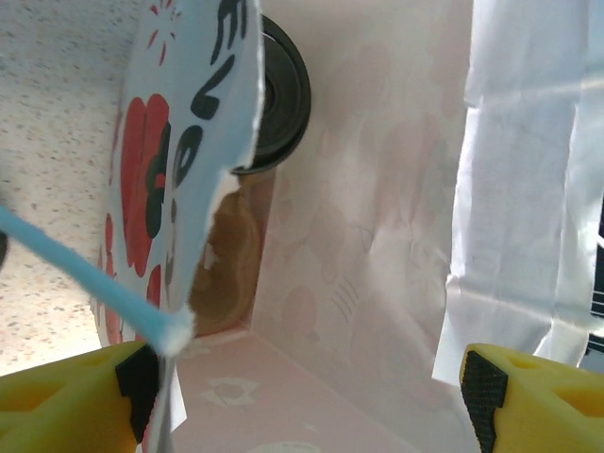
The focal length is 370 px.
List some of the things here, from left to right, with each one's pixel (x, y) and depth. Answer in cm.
brown food item: [223, 292]; 30.0 cm
black round lid: [286, 114]; 20.3 cm

